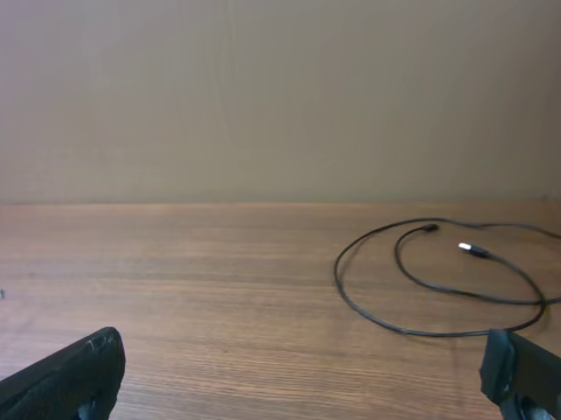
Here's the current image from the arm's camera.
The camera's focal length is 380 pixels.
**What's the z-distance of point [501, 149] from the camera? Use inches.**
21.6

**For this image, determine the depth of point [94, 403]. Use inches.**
3.4

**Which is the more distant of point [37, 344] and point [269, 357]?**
point [37, 344]

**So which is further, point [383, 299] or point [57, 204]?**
point [57, 204]

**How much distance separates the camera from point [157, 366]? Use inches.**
13.8

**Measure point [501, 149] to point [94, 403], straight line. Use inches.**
24.1

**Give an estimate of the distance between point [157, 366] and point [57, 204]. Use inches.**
21.6

